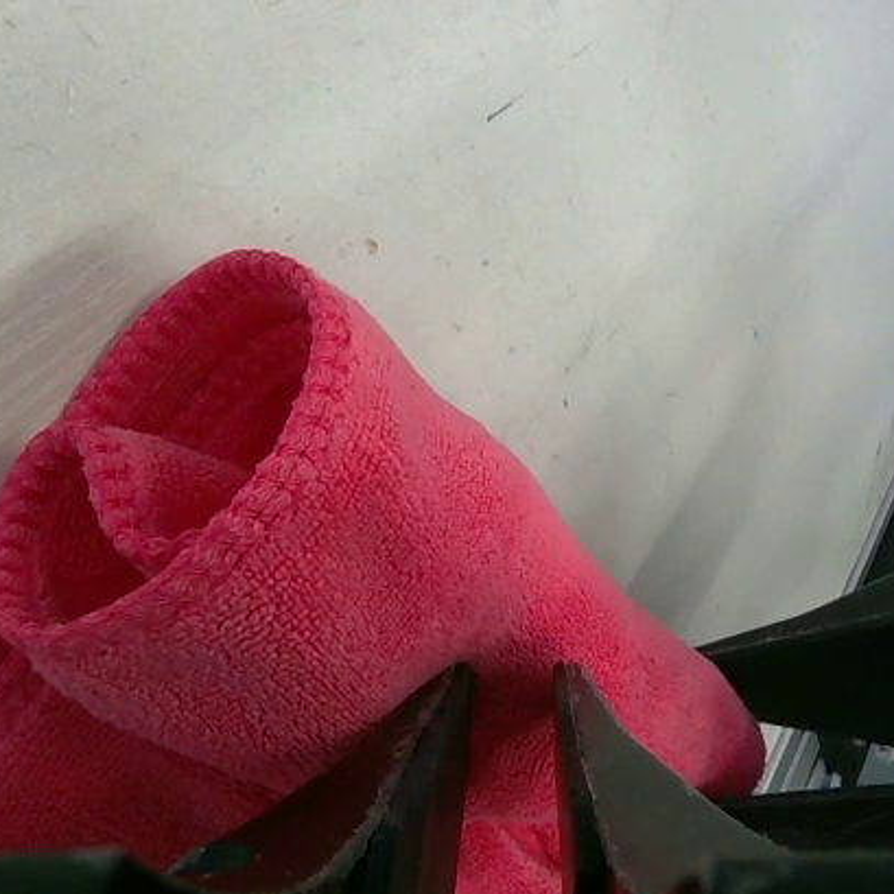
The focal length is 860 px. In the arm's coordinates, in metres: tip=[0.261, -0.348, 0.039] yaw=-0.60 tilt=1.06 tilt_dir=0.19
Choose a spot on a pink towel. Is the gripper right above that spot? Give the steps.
Pink towel: at (254, 534)
Where the gripper would land: (511, 672)
Error right in the picture ~ -0.052 m
Error up in the picture ~ 0.032 m
Picture right, in the arm's axes = (cos(yaw), sin(yaw)) = (cos(-0.60), sin(-0.60)) = (0.825, -0.565)
Picture up, in the arm's axes = (-sin(yaw), cos(yaw)) = (0.565, 0.825)
Move = error right * picture right + error up * picture up = -0.052 * (0.825, -0.565) + 0.032 * (0.565, 0.825) = (-0.025, 0.056) m
Goal = tip + move = (0.261, -0.348) + (-0.025, 0.056) = (0.236, -0.292) m
Distance to move = sqrt((-0.025)**2 + 0.056**2) = 0.061 m
Lined up (within 0.02 m)? 0.061 >= 0.02, so no
